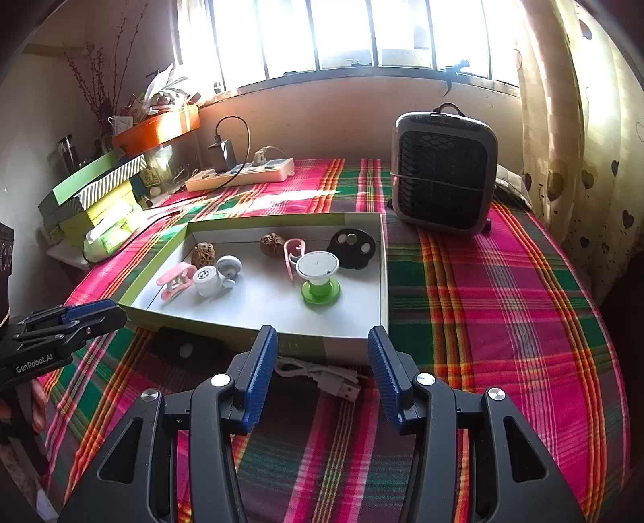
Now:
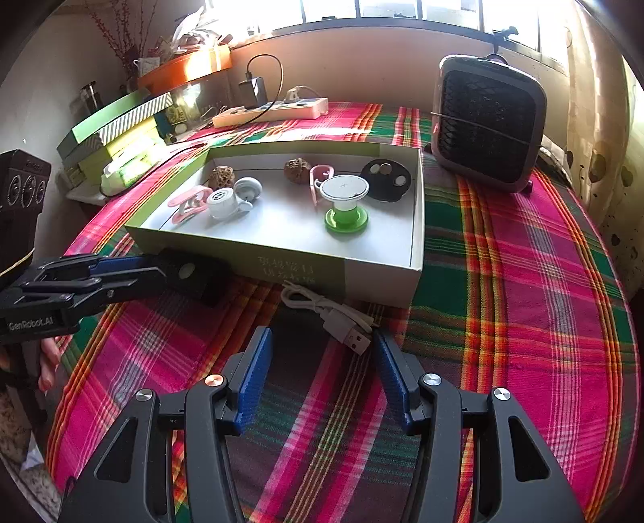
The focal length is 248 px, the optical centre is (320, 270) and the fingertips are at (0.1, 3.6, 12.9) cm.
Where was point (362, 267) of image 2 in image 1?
[339, 342]
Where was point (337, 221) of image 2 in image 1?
[312, 293]
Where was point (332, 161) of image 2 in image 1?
[303, 233]
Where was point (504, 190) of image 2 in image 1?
[464, 235]
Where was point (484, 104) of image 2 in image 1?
[439, 159]
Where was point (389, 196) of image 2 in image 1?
[357, 263]
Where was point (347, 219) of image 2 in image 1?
[321, 291]
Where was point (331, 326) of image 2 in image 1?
[324, 385]
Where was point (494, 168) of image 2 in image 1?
[452, 218]
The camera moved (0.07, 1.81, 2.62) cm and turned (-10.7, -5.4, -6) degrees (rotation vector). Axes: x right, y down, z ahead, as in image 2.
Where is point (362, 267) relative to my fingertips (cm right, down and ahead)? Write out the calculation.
Match in image 1: (339, 342)
Lens distortion: too large to triangulate
Estimated depth: about 11.8 cm
Right of the camera = (x - centre x) * depth / focal length = (362 - 320) * 11.8 / 248 = 2.0 cm
Down from the camera = (y - centre y) * depth / focal length = (267 - 270) * 11.8 / 248 = -0.1 cm
Offset = (right, down, depth) - fingertips = (2.0, -0.1, 11.8) - (0.1, 3.6, 12.9) = (1.9, -3.7, -1.1) cm
Between the fingers? no
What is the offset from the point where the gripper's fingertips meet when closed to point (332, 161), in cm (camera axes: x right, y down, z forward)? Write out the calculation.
Match in image 1: (303, 233)
Lens distortion: too large to triangulate
Estimated depth: about 22.9 cm
Right of the camera: about 1.2 cm
Down from the camera: about -10.8 cm
Offset = (right, down, depth) - fingertips = (1.2, -10.8, 22.9) - (0.1, 3.6, 12.9) = (1.1, -14.4, 10.0) cm
Between the fingers? no
